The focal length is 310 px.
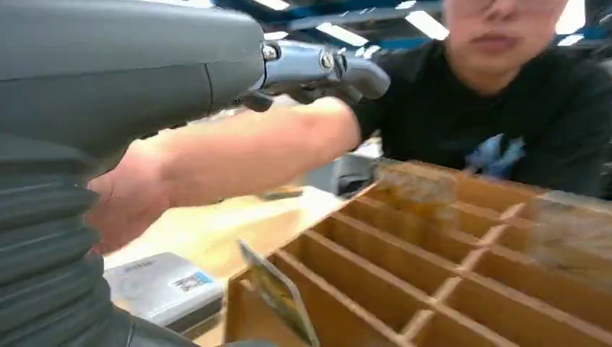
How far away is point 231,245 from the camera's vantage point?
1.372 feet

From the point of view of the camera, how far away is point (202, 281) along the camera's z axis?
276 millimetres

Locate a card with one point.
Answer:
[278, 293]

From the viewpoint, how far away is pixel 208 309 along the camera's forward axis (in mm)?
268
